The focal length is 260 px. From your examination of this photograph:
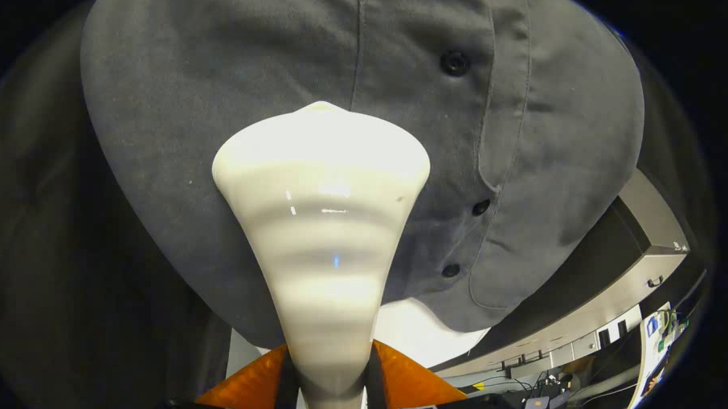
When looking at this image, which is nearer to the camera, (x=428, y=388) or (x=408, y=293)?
(x=428, y=388)

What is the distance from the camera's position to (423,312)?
26.4 cm

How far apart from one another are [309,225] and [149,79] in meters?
0.121

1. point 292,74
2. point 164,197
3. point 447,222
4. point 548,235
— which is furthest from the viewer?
point 548,235

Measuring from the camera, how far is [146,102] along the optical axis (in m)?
0.090

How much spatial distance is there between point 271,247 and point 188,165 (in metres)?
0.076

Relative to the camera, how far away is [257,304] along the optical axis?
0.667 feet

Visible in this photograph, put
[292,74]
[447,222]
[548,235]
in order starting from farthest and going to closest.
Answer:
1. [548,235]
2. [447,222]
3. [292,74]

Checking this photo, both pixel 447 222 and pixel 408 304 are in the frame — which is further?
pixel 408 304

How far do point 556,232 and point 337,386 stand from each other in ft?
0.821

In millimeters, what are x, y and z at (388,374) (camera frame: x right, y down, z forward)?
(14, 85, 94)

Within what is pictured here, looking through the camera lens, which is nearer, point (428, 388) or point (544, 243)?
point (428, 388)

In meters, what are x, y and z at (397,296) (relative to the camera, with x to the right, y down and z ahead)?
(0.033, 0.096, 0.228)

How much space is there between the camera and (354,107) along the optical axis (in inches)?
4.96

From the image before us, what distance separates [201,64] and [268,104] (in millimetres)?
44

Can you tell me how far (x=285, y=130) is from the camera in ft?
0.378

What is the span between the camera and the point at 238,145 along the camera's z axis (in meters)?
0.114

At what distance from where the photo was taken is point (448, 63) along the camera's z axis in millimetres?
116

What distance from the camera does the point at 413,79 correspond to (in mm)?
120

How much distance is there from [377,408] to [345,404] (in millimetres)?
46

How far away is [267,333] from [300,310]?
18.8cm

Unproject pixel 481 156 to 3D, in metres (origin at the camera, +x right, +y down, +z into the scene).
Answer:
(0.075, -0.037, 0.155)

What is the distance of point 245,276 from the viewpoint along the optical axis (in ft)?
0.590
